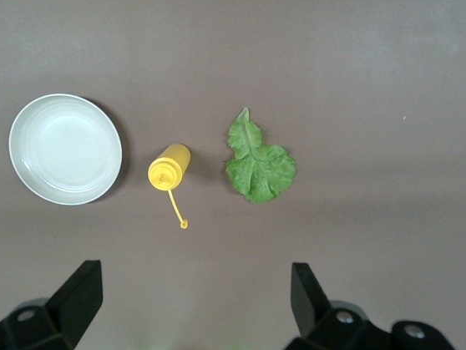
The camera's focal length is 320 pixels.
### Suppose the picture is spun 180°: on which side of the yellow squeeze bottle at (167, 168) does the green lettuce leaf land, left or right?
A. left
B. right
A

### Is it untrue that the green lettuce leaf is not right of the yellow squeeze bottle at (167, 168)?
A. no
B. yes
B

